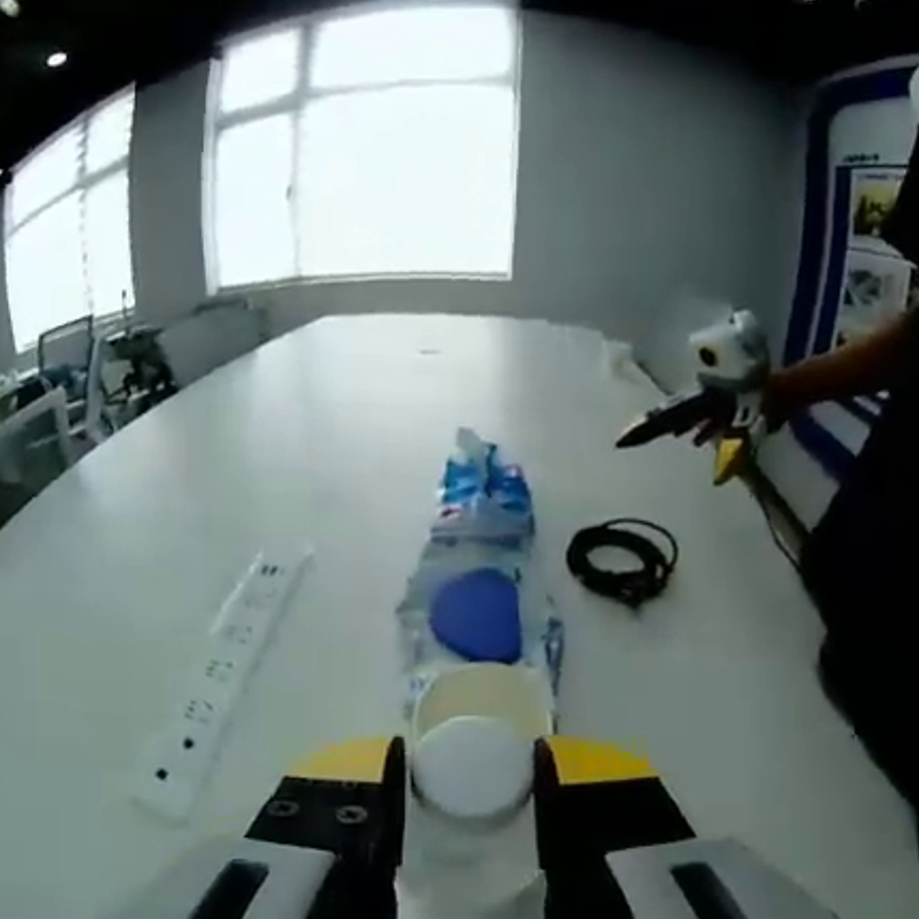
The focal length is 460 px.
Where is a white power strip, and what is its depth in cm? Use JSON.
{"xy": [223, 678], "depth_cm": 31.7}
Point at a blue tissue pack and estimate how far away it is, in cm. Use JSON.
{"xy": [487, 495], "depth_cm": 46.9}
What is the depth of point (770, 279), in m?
1.705
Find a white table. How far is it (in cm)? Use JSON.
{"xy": [341, 410], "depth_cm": 77.0}
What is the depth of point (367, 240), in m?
2.019
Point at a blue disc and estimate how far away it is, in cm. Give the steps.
Location: (476, 618)
Edge pixels: (429, 615), (519, 615)
Apparent span = 519 - 429 = 90 px
True span ≈ 7.3 cm
Depth = focal length · true span / apparent span = 460 · 7.3 / 90 = 37.3 cm
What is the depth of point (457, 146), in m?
1.661
